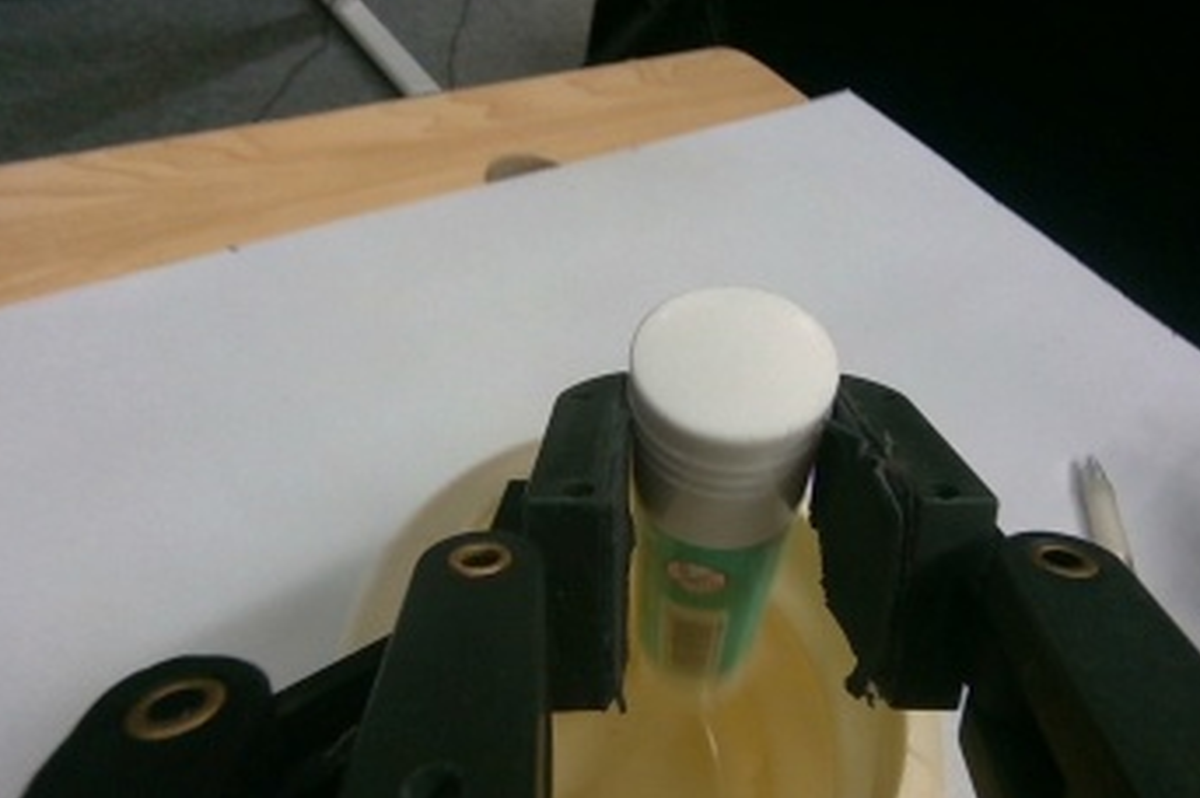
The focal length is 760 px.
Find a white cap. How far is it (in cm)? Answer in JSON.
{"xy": [732, 365], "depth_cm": 9.4}
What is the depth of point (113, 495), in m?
0.207
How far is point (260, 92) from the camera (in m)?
1.331
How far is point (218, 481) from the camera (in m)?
0.218
